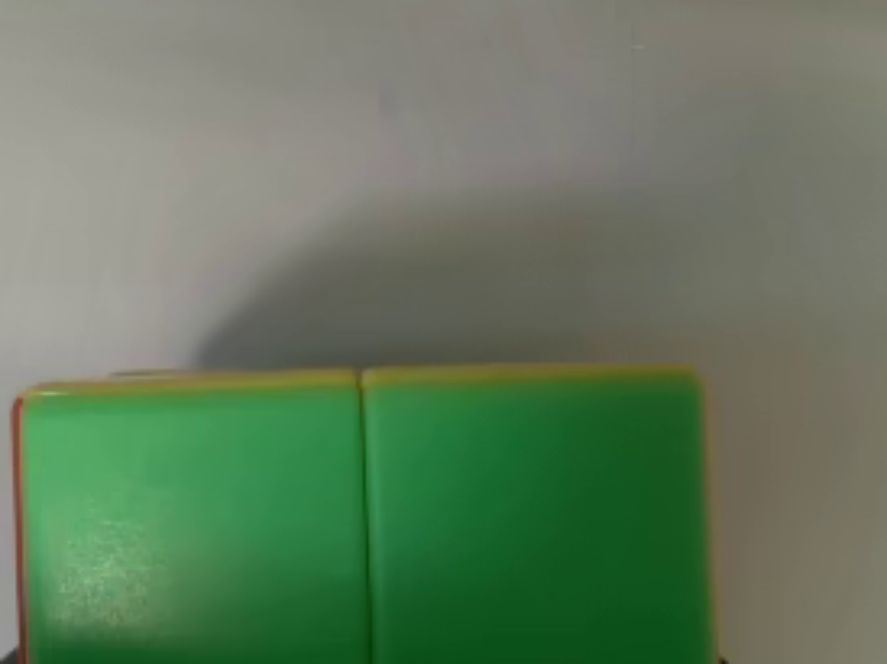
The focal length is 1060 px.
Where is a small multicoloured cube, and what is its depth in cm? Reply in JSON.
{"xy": [367, 642], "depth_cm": 8.2}
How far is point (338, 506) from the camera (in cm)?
8.3
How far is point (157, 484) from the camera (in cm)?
8.3
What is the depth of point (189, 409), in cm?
8.4
